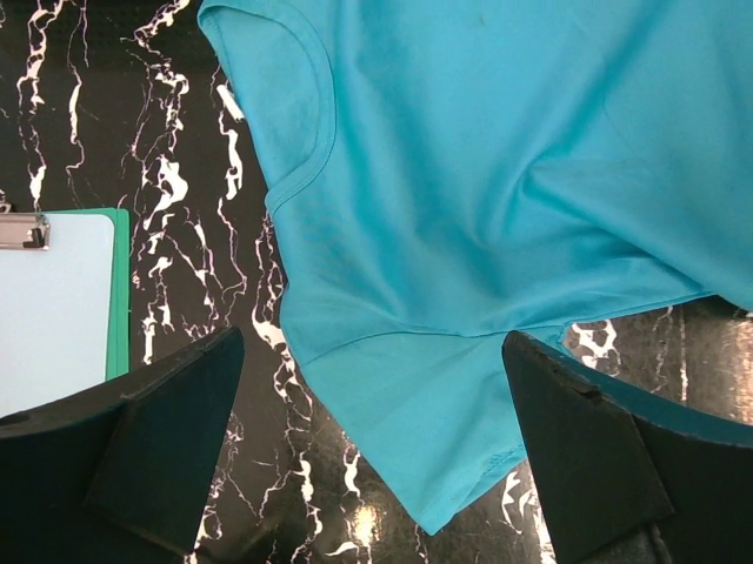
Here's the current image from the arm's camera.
Q1. Along the approach direction, how far is the t-shirt at (487, 169) past the fingertips?
A1. 16.7cm

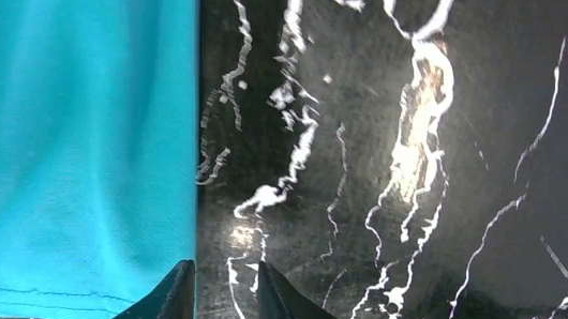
Q2. Along the approach direction, how far is the teal cloth at (40, 73) past the fingertips?
A2. 4.2cm

